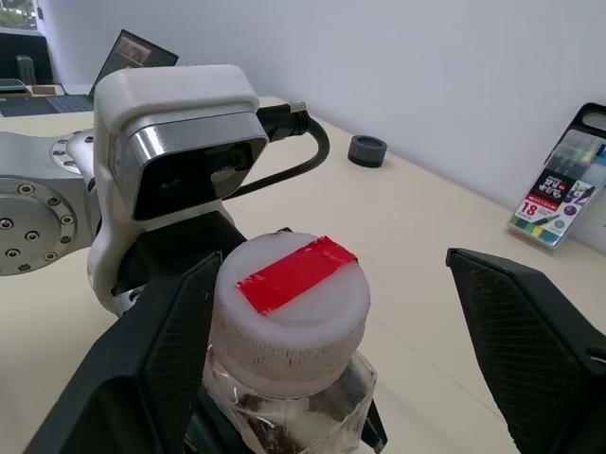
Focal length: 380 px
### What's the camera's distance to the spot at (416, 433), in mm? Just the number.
252

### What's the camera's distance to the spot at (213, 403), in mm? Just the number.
116

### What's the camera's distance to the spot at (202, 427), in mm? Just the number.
117

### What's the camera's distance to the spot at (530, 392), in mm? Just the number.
69

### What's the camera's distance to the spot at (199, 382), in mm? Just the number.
79

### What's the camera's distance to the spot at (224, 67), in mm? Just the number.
119

